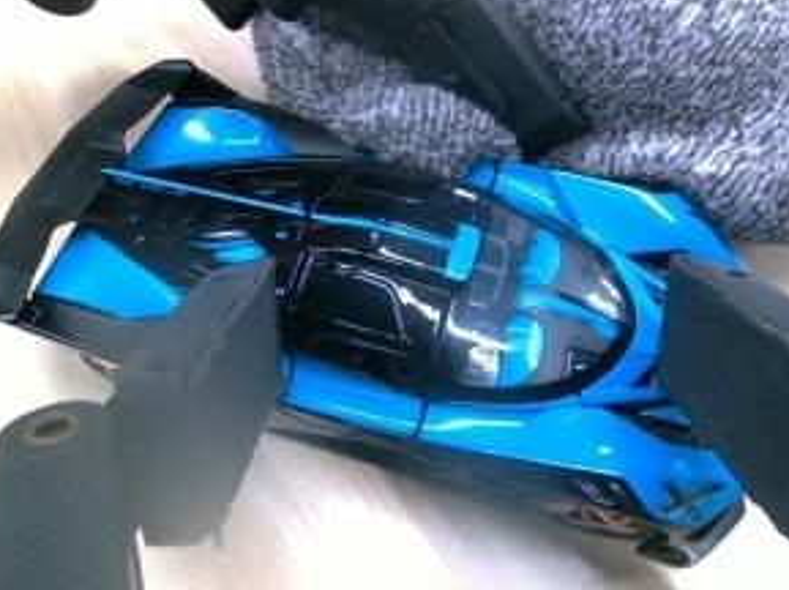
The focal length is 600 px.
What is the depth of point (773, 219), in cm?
11.5
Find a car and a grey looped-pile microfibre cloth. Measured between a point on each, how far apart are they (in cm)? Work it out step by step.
Car: pixel (470, 285), depth ≈ 10.2 cm
Grey looped-pile microfibre cloth: pixel (741, 64), depth ≈ 11.4 cm
Difference in the image plane ≈ 6.8 cm
Depth difference = 11.4 - 10.2 = 1.2 cm
Total distance = √(difference in the image plane² + depth difference²) = √(6.8² + 1.2²) = 6.9 cm
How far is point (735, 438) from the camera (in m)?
0.071
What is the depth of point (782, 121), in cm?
11.3
